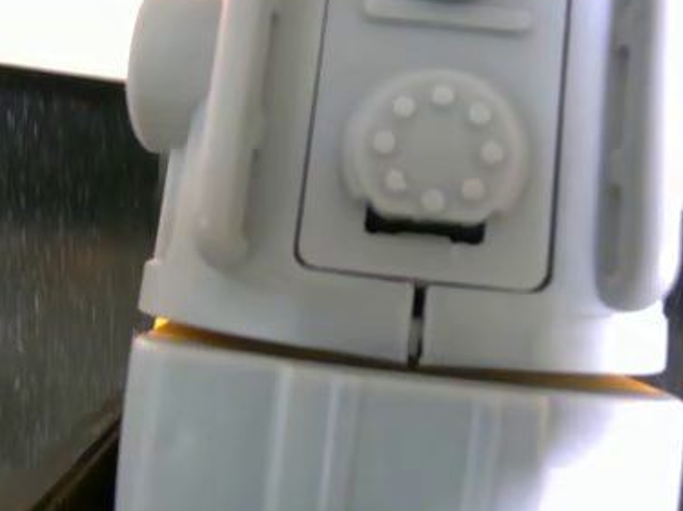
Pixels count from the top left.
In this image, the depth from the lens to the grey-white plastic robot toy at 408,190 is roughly 0.06 metres.
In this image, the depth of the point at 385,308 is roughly 0.07 metres.
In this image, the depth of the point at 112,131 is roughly 0.25 metres.
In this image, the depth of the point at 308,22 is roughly 0.07 metres.
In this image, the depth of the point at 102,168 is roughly 0.25 metres.
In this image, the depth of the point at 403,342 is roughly 0.06 metres.
